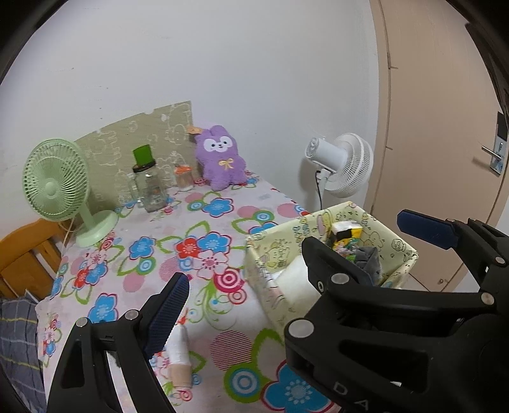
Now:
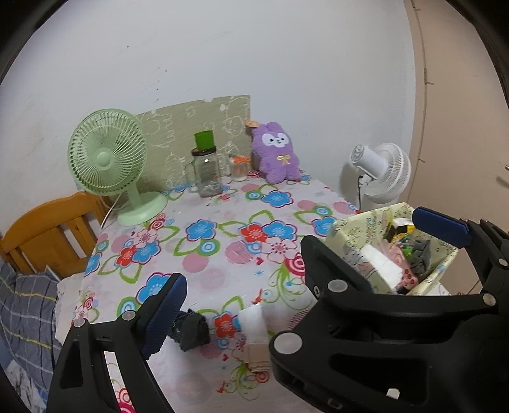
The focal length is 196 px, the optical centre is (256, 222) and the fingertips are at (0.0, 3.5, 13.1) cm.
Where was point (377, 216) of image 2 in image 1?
[309, 222]
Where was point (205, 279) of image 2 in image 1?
[140, 298]
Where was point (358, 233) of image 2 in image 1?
[285, 245]
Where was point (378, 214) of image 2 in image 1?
[309, 220]
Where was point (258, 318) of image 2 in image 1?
[179, 339]
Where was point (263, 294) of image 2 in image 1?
[188, 313]
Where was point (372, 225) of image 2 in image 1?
[303, 233]
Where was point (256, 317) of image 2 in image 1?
[177, 338]
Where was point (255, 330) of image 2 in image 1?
[178, 350]
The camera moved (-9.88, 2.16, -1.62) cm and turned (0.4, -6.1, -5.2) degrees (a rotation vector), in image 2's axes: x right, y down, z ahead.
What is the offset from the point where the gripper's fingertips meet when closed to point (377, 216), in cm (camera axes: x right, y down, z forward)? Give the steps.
Match in image 1: (309, 222)
Lens distortion: too large to triangulate
Depth ≈ 28.7 cm
Right of the camera ≈ 20.5 cm
Down from the camera ≈ -1.0 cm
From the fingertips = (right, down, depth) − fingertips = (20.5, -1.0, 28.7) − (0.0, 3.5, 13.1) = (20.5, -4.5, 15.6) cm
Between the fingers? no
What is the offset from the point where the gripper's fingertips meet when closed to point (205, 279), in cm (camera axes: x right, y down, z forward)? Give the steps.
Match in image 1: (140, 298)
Lens distortion: too large to triangulate
Depth ≈ 32.2 cm
Right of the camera ≈ -8.8 cm
Down from the camera ≈ 9.9 cm
From the fingertips = (right, down, depth) − fingertips = (-8.8, 9.9, 32.2) − (0.0, 3.5, 13.1) = (-8.8, 6.4, 19.1) cm
Between the fingers? no
